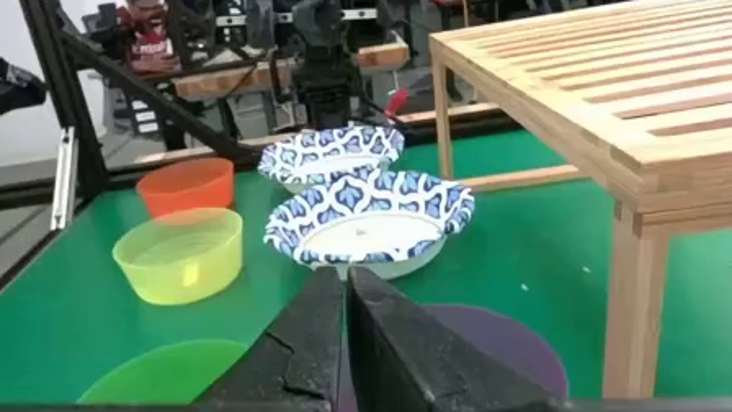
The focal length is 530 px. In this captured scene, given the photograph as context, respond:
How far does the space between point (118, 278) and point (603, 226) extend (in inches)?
18.27

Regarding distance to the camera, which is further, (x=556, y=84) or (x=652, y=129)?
(x=556, y=84)

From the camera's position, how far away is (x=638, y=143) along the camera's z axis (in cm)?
19.3

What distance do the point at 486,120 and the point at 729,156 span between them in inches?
26.05

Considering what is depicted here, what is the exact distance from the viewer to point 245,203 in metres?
0.660

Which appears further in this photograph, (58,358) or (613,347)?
(58,358)

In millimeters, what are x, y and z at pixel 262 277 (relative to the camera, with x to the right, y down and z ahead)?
(-96, 65, 479)

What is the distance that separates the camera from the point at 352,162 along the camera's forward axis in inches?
25.37

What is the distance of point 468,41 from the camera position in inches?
16.88

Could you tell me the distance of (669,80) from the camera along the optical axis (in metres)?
0.242

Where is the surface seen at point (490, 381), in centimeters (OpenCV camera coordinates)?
(1.5, 2.1, 6.5)

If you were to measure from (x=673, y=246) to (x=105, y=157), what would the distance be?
81.7 centimetres

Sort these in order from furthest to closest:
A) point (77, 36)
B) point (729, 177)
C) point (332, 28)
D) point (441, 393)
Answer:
1. point (77, 36)
2. point (332, 28)
3. point (729, 177)
4. point (441, 393)

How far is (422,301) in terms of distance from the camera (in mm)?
417

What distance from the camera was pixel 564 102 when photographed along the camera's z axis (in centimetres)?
24.1

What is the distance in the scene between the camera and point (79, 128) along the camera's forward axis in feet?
2.495

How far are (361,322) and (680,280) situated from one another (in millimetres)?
384

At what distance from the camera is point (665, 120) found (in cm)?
21.1

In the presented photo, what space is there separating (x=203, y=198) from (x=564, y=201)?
1.288 ft

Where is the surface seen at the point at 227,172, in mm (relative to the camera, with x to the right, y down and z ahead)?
(-173, -42, 646)

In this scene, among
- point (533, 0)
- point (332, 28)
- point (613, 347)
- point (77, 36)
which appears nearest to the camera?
point (613, 347)

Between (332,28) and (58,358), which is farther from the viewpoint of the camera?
(332,28)

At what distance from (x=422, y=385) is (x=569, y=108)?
195mm
